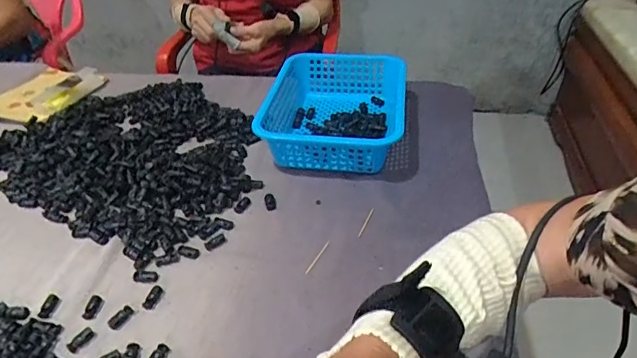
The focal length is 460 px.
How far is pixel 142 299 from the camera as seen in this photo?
52.7 cm

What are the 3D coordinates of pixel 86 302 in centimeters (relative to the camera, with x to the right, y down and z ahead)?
(-26.6, 14.2, 53.1)

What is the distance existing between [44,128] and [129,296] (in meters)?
0.43

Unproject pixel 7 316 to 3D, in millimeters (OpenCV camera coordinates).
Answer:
(-345, 152, 512)

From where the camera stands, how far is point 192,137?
2.592 feet

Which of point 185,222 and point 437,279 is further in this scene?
point 185,222

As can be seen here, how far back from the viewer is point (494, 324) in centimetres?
28.9

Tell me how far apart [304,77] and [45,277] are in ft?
1.78

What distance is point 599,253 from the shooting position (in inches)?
9.87

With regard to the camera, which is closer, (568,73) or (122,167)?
(122,167)

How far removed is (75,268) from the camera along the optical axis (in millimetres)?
578

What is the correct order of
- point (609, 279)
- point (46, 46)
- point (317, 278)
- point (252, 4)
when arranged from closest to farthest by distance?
1. point (609, 279)
2. point (317, 278)
3. point (252, 4)
4. point (46, 46)

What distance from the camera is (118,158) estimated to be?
2.306ft

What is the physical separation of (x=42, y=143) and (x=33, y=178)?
0.234 feet

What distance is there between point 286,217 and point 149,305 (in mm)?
207

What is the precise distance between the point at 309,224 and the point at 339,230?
45 mm

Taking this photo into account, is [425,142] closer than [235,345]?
No

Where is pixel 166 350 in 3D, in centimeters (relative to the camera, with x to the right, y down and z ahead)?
(-15.6, 17.6, 47.4)

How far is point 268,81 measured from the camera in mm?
971

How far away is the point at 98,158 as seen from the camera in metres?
0.70

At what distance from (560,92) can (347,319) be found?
160.4cm

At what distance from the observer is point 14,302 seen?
1.767ft

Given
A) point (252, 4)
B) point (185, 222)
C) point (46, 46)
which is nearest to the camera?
point (185, 222)
